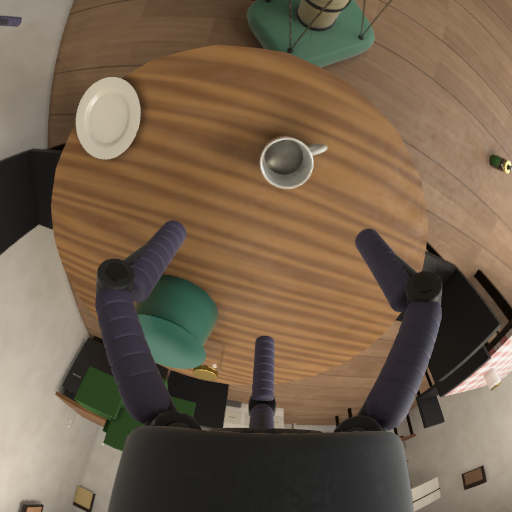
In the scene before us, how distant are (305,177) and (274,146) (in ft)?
0.35

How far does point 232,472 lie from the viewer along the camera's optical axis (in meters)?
0.02

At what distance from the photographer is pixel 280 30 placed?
0.63 metres

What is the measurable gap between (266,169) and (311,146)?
0.325 feet

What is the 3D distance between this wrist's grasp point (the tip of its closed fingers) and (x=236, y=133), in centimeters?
38.5

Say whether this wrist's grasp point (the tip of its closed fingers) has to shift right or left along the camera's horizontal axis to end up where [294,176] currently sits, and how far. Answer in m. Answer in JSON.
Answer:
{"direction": "right", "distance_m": 0.067}

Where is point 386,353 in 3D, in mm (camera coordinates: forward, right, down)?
(2126, 1469, 1098)

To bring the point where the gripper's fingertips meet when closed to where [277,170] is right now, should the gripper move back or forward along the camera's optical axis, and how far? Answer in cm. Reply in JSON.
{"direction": "forward", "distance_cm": 31.6}

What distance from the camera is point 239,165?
449 mm

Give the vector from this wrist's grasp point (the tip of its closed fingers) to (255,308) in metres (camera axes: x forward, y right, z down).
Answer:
(0.544, -0.009, 0.144)

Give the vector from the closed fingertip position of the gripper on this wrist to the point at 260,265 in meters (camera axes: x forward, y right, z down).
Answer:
(0.456, 0.004, 0.012)

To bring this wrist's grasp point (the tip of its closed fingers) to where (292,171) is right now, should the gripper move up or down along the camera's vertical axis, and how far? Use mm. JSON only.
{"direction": "up", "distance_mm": 186}

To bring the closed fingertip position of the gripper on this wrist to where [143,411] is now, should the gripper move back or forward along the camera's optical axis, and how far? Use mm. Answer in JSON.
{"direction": "back", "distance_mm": 85}

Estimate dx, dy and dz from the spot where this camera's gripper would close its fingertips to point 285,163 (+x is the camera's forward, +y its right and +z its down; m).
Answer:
(0.307, 0.052, -0.200)

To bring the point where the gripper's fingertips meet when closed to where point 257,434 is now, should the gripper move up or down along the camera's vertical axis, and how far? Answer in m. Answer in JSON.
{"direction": "down", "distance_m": 0.017}

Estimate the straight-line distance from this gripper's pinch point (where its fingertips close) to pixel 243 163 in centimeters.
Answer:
37.8

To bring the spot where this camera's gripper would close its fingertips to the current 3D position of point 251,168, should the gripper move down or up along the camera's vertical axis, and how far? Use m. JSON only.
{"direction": "up", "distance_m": 0.194}

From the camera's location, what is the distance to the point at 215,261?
586mm

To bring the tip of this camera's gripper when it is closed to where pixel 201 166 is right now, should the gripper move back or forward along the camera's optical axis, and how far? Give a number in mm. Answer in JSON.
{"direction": "forward", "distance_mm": 324}
